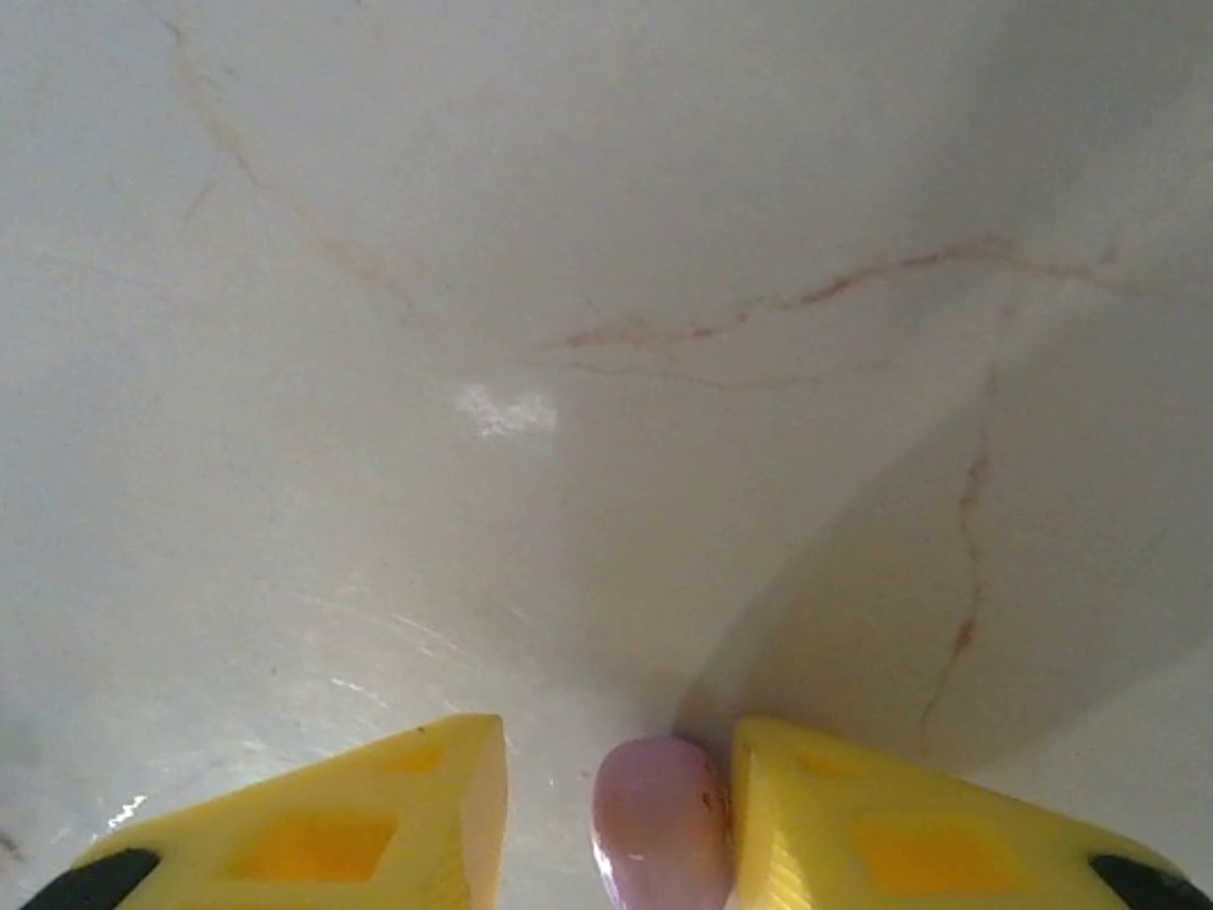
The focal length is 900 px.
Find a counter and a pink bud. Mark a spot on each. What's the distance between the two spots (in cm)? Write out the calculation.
Counter: pixel (611, 235), depth: about 7.4 cm
Pink bud: pixel (663, 826), depth: about 8.9 cm
Difference across the image: about 5.6 cm
Depth difference = 8.9 - 7.4 = 1.5 cm
Straight-line distance = sqrt(difference across the image^2 + depth difference^2) = sqrt(5.6^2 + 1.5^2) = 5.8 cm
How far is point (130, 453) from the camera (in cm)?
10.9
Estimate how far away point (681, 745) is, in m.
0.10
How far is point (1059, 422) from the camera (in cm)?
6.8
